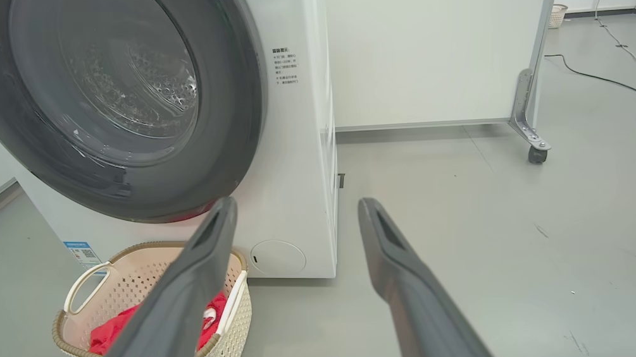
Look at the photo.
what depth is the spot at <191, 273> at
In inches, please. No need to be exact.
Its depth is about 3 inches.
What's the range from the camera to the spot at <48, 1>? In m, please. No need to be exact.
0.39 metres, roughly.
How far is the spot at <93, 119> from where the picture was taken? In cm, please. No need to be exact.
Approximately 50 centimetres.
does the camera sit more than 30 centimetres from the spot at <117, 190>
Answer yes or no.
yes
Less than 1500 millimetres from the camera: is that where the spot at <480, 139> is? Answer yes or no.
yes
